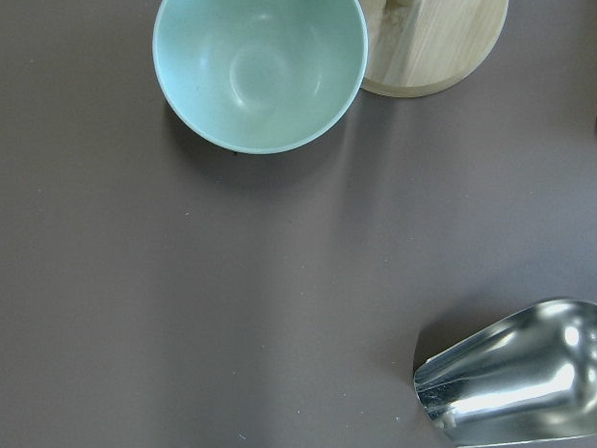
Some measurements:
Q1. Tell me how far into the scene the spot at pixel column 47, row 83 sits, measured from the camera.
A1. Roughly 33.6 centimeters.

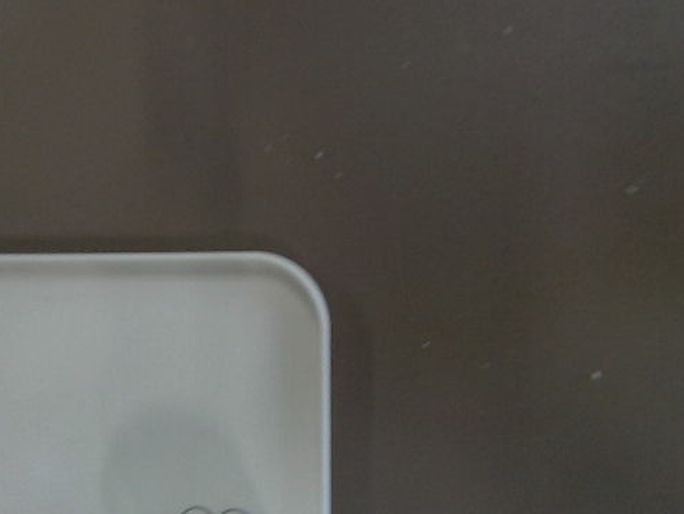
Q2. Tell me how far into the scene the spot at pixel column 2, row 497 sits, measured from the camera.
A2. Roughly 34.5 centimeters.

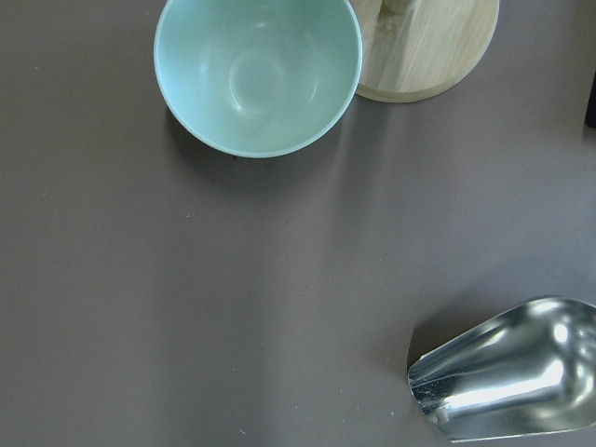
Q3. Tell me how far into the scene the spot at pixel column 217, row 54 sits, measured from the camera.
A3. Roughly 31.8 centimeters.

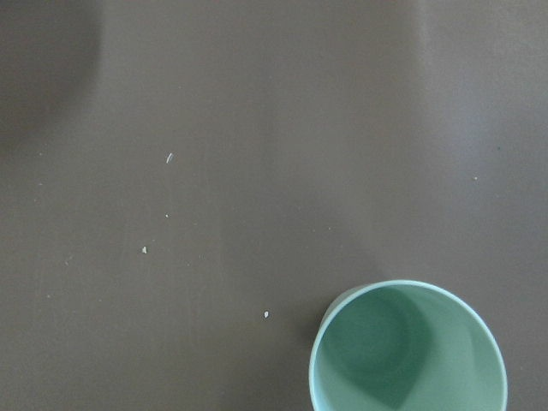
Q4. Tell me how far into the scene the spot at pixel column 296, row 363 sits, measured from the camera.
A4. Roughly 23.9 centimeters.

